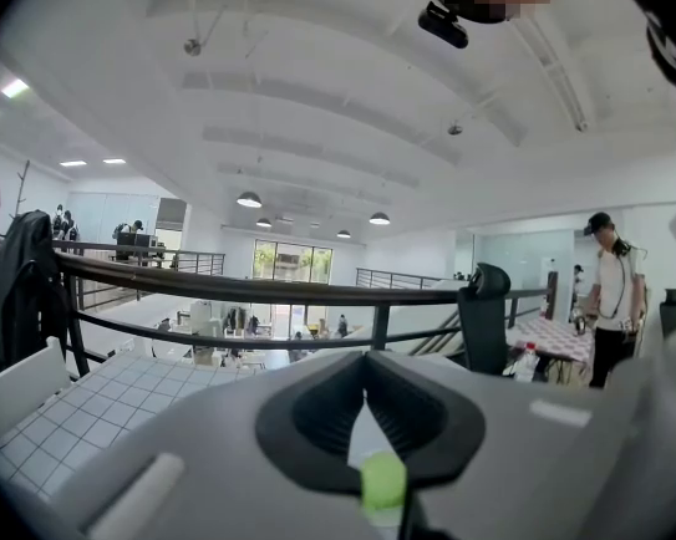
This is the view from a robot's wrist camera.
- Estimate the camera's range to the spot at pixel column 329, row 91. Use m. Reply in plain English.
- From the viewpoint of this photo, the spot at pixel column 329, row 91 is 2.17 m away.
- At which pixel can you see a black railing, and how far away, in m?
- column 268, row 289, 0.62 m
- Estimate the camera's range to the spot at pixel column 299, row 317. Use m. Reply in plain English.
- Relative to the camera, the spot at pixel column 299, row 317 sits at a depth of 5.99 m.
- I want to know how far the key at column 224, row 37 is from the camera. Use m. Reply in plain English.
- I can't find the key in this picture.
